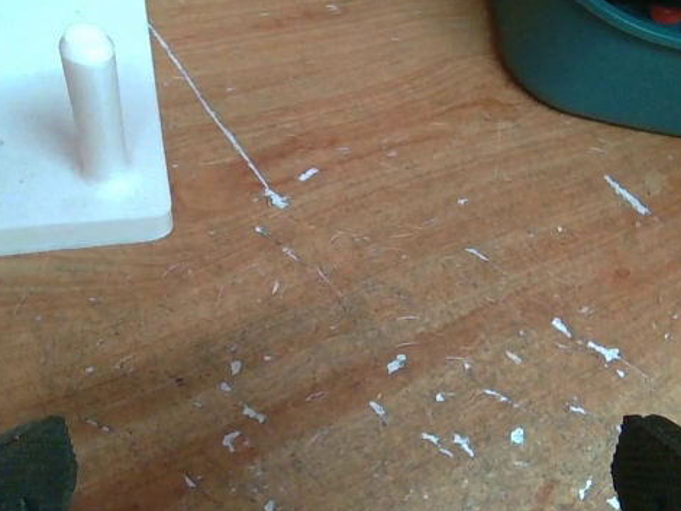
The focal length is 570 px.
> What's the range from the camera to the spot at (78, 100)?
15.7 centimetres
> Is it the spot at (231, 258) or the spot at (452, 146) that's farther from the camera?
the spot at (452, 146)
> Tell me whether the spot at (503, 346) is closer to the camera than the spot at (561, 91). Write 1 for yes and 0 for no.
1
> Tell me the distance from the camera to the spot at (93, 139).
17.2 centimetres
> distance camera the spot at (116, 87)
16.0 centimetres
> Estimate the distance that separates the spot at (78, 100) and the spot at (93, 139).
1.8 centimetres
